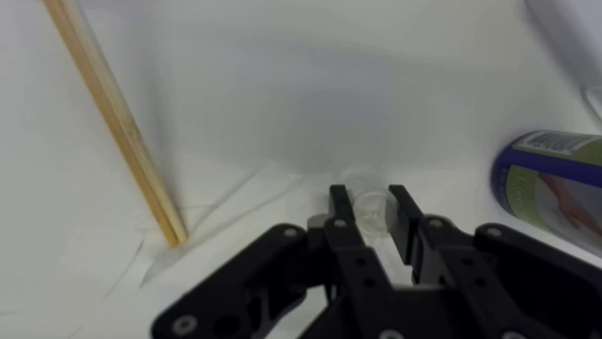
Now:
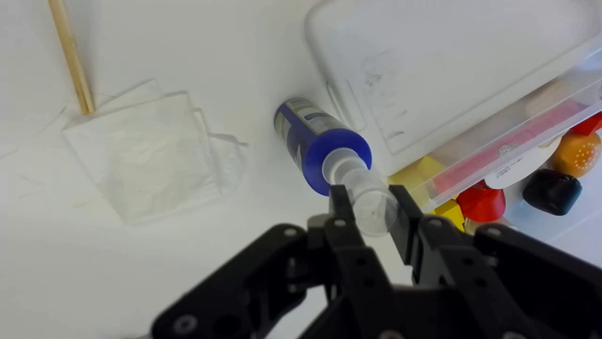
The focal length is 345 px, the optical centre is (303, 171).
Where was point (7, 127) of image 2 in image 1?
[64, 293]
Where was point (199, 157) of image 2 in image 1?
hidden
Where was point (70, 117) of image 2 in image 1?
[153, 256]
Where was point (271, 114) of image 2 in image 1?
[487, 172]
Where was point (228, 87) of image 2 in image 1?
[399, 142]
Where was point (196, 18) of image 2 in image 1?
[327, 35]
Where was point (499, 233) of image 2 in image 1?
on the gripper
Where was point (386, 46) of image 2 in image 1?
out of view
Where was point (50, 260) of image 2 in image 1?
out of view
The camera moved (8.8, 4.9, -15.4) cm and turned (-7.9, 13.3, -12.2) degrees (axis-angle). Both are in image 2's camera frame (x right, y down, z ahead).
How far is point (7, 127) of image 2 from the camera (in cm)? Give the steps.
Same point in image 1: (64, 293)
Lens distortion: small
Corrected for the turn = (64, 293) rotated by (7.9, -13.3, 12.2) degrees = (-90, 191)
Disparity in x = -90 - 7 = -97 px
Pixels from centre = -90 - 303 = -393 px
Depth = (focal length * move right - pixels from centre * move ahead) / disparity = (345 * 8.8 - (-393) * (-15.4)) / (-97) = (3036 - 6052.2) / (-97) = -3016.2 / (-97) = 31.1 cm
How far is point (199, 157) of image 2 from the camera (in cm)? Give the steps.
Same point in image 1: hidden, so can't triangulate
Depth by eye ≈ 35.2 cm
